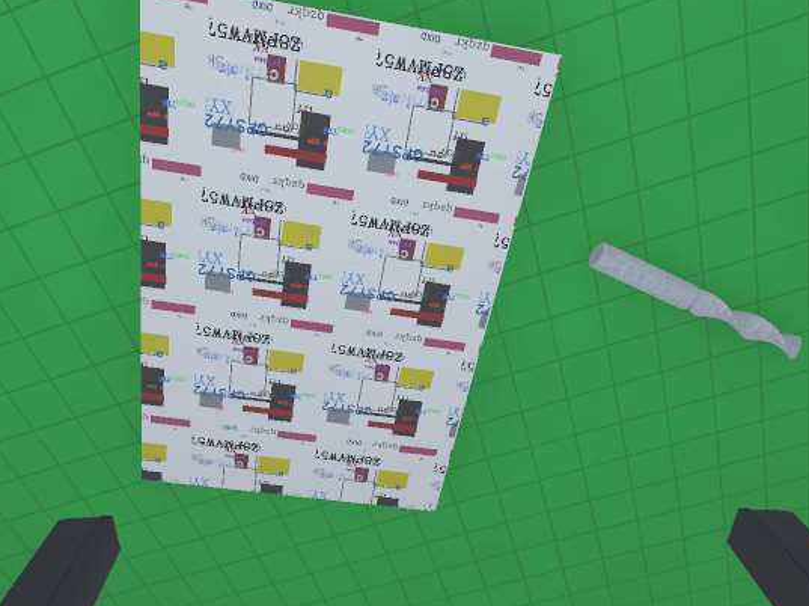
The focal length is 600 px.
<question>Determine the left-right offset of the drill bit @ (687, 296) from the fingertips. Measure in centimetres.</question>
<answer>Right: 13.4 cm.</answer>
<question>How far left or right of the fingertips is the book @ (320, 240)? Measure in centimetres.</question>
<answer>Left: 2.9 cm.</answer>
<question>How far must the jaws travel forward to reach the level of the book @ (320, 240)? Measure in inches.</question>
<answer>6.3 in.</answer>
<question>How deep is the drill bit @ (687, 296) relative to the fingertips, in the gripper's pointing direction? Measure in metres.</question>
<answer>0.168 m.</answer>
